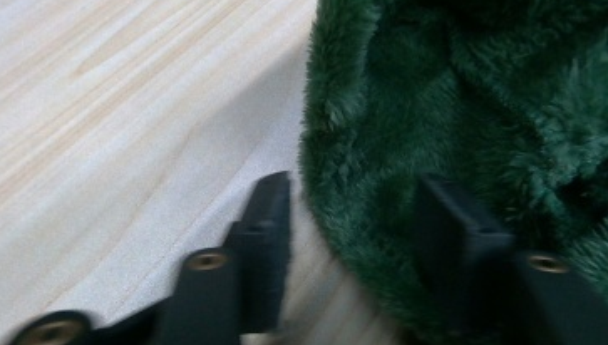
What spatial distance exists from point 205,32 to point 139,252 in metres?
0.089

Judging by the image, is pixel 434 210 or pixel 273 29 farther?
pixel 273 29

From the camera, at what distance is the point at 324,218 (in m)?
0.103

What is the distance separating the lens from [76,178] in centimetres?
11.9

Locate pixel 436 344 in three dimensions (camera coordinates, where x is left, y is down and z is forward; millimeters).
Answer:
(-32, 42, 86)

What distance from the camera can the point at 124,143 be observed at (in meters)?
0.125

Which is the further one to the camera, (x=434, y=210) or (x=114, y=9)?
(x=114, y=9)

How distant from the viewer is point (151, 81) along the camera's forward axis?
0.449 feet

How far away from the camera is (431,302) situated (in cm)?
8.7

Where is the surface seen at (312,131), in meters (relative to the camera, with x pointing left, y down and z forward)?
(-0.002, -0.010, 0.088)

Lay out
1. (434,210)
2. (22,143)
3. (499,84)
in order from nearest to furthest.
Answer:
1. (434,210)
2. (499,84)
3. (22,143)

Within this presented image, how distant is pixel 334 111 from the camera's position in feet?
0.274

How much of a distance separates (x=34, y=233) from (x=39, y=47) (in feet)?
0.242

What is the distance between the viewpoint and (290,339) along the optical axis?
0.334 feet

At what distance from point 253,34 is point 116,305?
0.360 feet

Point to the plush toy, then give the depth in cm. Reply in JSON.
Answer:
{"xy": [511, 86], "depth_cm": 10.1}

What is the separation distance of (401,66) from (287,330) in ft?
0.284

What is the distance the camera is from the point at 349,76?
82 millimetres
